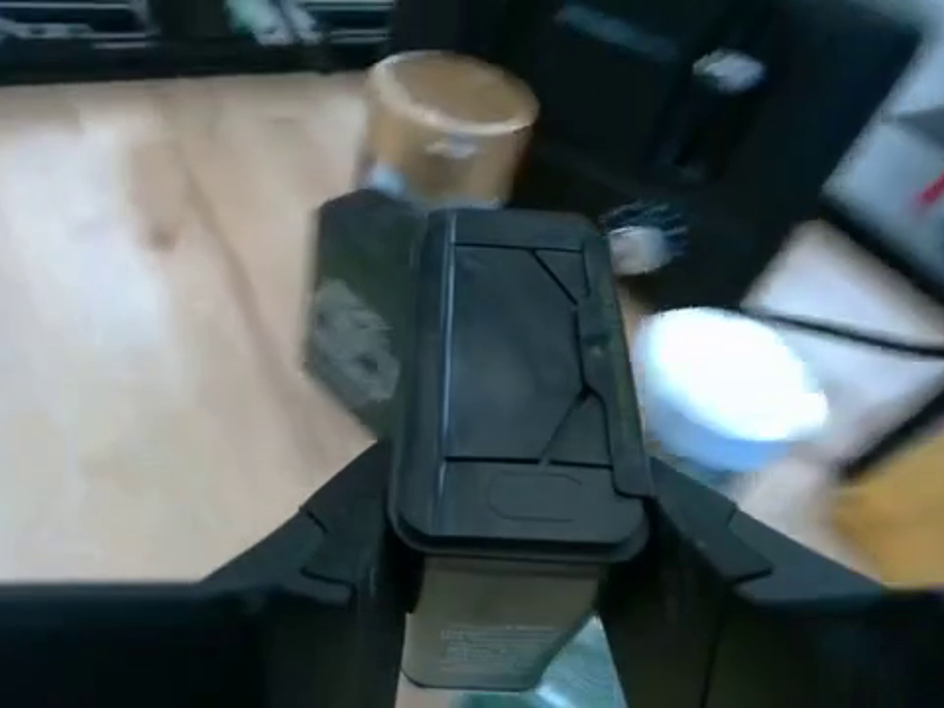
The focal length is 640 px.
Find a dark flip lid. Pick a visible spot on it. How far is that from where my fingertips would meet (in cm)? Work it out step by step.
Where the fingertips would meet: pixel (498, 460), depth ≈ 10.9 cm
Dark flip lid: pixel (522, 474), depth ≈ 7.8 cm
Forward = object depth - fingertip depth = 7.8 - 10.9 = -3.1 cm
Right of the fingertips ≈ 0.0 cm
Down from the fingertips ≈ -0.3 cm
Total distance = √(forward² + right² + down²) = √((-3.1)² + 0.0² + (-0.3)²) = 3.1 cm
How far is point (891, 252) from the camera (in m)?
0.437
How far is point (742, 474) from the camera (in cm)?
16.2
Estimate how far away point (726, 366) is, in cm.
16.5
